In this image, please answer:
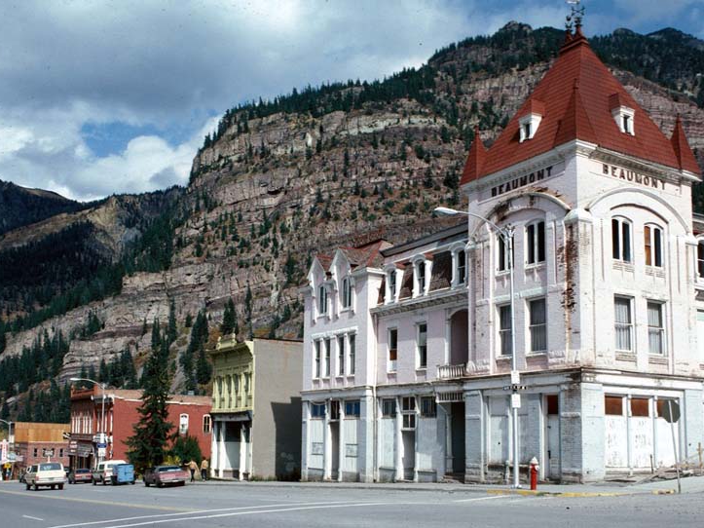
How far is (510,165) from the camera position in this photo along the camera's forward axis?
127 ft

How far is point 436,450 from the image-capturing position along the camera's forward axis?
43.0 meters

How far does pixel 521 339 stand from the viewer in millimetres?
37234

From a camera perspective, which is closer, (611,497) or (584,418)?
(611,497)

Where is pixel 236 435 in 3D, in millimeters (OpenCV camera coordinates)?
(-8537, 12665, 65977)

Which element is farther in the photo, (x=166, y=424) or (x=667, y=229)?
(x=166, y=424)

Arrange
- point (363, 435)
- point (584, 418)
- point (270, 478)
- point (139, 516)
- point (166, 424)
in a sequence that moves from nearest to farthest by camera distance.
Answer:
point (139, 516), point (584, 418), point (363, 435), point (270, 478), point (166, 424)

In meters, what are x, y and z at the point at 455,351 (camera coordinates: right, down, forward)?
(5.03, 4.25, 43.51)

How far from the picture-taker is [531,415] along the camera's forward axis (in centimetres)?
3608

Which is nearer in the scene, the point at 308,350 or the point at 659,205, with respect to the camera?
the point at 659,205

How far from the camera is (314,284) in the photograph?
55.3m

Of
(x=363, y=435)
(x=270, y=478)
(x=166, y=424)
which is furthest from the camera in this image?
(x=166, y=424)

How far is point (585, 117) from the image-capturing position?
118 feet

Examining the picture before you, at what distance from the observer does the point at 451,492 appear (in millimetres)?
31992

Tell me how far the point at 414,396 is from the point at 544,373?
36.1ft

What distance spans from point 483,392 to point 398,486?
17.9ft

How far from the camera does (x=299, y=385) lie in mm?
64422

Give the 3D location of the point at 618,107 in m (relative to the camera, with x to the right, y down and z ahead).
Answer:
(11.36, -6.65, 37.94)

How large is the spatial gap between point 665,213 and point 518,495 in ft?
51.5

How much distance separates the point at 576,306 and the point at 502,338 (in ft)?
16.0

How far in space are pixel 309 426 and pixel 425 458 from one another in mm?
12302

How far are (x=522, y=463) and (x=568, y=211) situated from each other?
33.9 ft

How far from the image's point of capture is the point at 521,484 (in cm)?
3443
